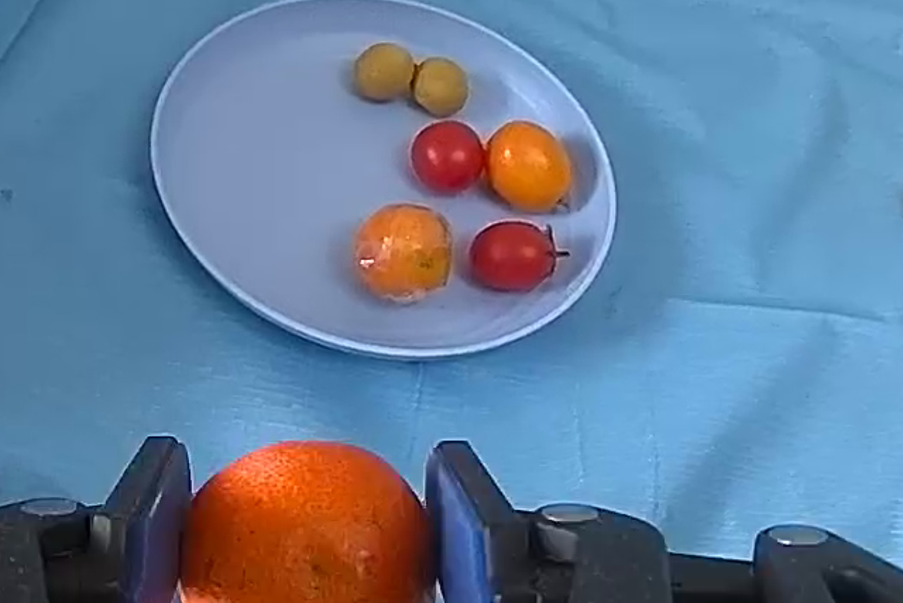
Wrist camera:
The span of the pale blue plate seen at 275,161 from edge to edge is 7.9 in.
In camera coordinates, the pale blue plate seen at 275,161 has a depth of 17.8 in.
The distance from the pale blue plate seen at 275,161 to the blue sheet seen at 778,352 is 9.2 in.
